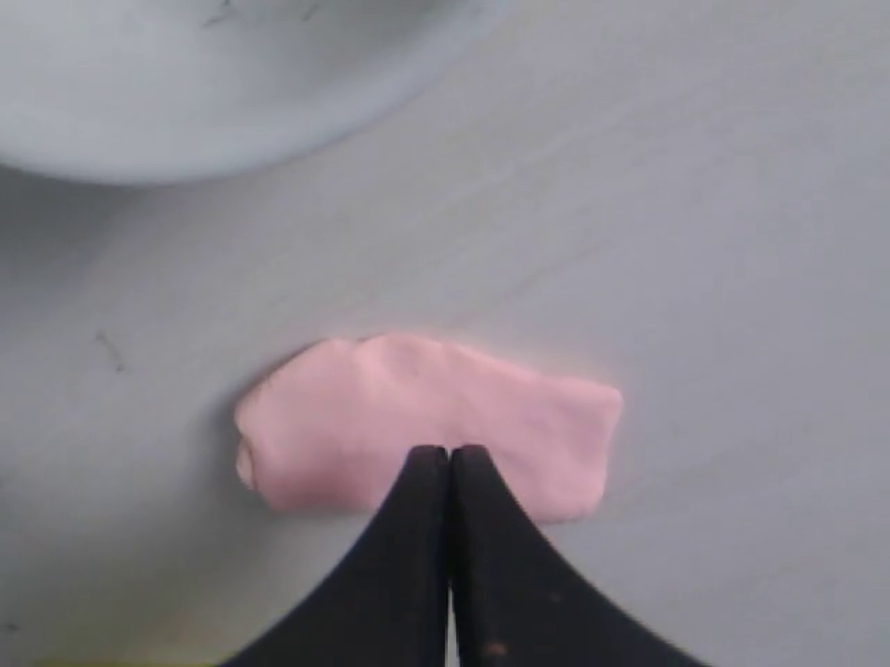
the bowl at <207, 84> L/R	left
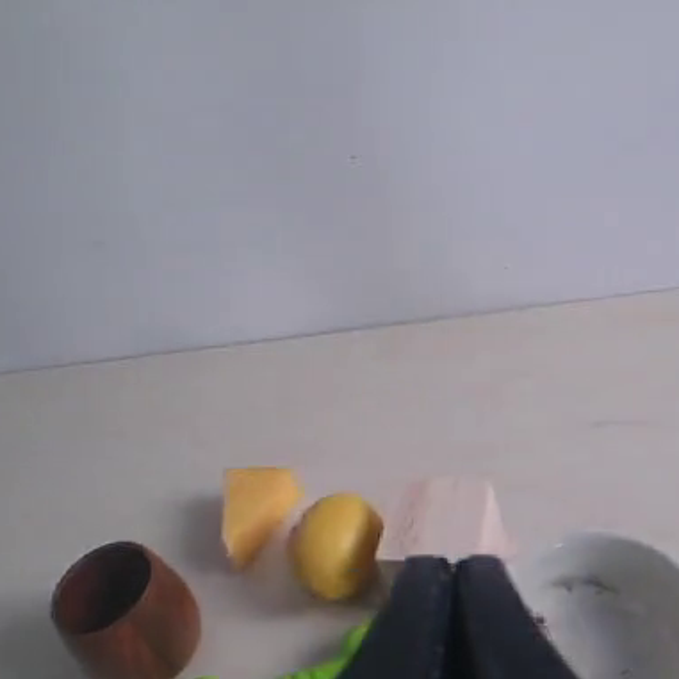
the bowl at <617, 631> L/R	right
